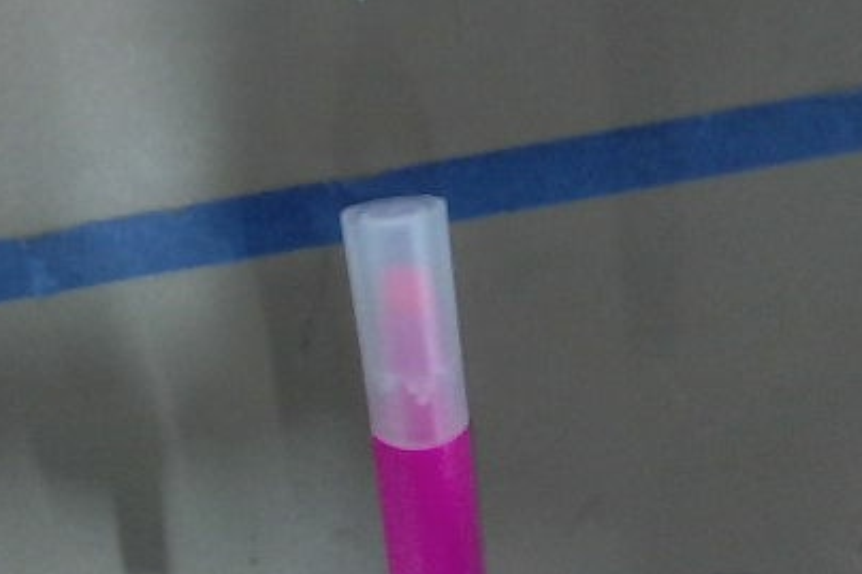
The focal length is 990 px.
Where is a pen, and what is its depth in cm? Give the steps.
Pixel: (397, 240)
Edges: (379, 488), (472, 478)
Span in pixels = sqrt((472 - 379)^2 + (488 - 478)^2) = 94 px
Physical span: about 1.5 cm
Depth = focal length * physical span / span in pixels = 990 * 1.5 / 94 = 15.8 cm
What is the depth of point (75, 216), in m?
0.153
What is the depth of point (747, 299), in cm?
15.9
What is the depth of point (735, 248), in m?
0.157
